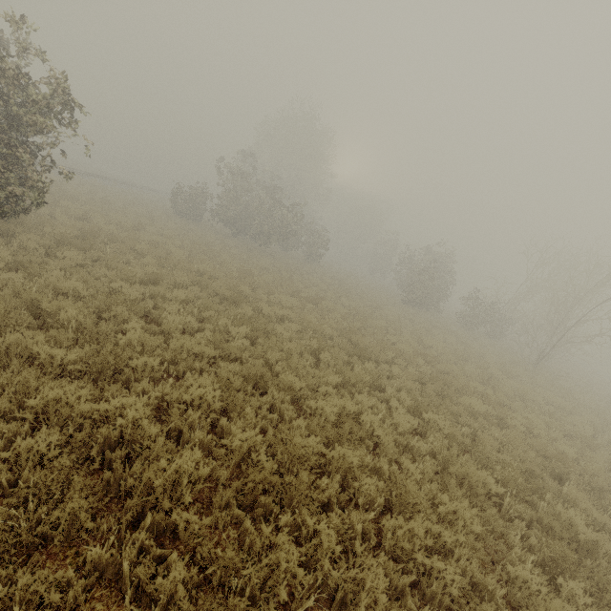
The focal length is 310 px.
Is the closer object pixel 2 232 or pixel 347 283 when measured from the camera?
pixel 2 232

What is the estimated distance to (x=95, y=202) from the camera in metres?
18.8

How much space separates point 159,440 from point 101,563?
1.30 m

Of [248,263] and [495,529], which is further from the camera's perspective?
[248,263]

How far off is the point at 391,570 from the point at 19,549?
13.2ft

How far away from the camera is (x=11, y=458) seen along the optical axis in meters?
3.28

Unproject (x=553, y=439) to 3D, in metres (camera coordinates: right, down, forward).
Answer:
(8.03, 4.35, 9.90)

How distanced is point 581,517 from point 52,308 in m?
10.9

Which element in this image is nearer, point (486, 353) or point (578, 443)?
point (578, 443)

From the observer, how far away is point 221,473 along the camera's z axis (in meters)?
4.34

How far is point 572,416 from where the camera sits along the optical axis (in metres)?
13.1

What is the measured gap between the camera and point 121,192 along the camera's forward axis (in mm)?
29516

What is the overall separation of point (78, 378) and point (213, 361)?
2.43 m

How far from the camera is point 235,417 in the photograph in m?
5.26

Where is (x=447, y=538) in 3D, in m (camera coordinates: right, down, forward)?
(2.00, 3.30, 4.31)

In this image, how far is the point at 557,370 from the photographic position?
2239 centimetres

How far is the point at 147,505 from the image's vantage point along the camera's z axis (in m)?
3.44

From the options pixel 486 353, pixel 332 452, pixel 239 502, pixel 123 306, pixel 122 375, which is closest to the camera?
pixel 239 502

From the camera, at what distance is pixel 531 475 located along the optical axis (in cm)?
762

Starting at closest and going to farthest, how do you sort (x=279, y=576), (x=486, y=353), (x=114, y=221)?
(x=279, y=576) → (x=114, y=221) → (x=486, y=353)

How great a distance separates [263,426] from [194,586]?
2636mm
